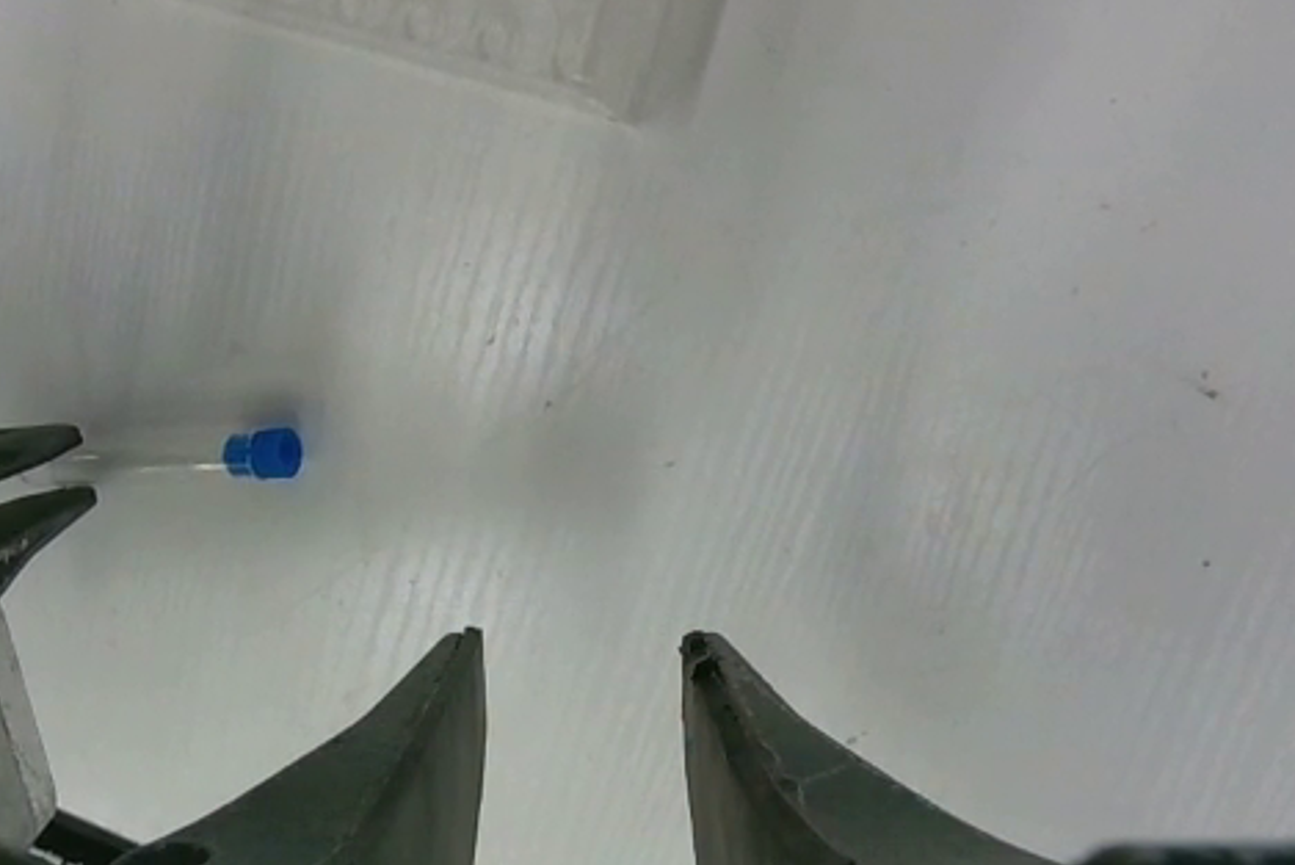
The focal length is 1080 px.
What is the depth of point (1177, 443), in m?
0.23
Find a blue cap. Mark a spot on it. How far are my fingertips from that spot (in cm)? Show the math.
Where the fingertips would meet: pixel (583, 653), depth ≈ 14.9 cm
Blue cap: pixel (260, 457), depth ≈ 27.4 cm
Ahead = object depth - fingertip depth = 27.4 - 14.9 = 12.5 cm
Right of the fingertips ≈ -8.4 cm
Down from the fingertips ≈ -3.6 cm
Straight-line distance = sqrt(ahead^2 + right^2 + down^2) = sqrt(12.5^2 + (-8.4)^2 + (-3.6)^2) = 15.5 cm
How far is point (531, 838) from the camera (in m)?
0.28
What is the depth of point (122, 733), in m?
0.31
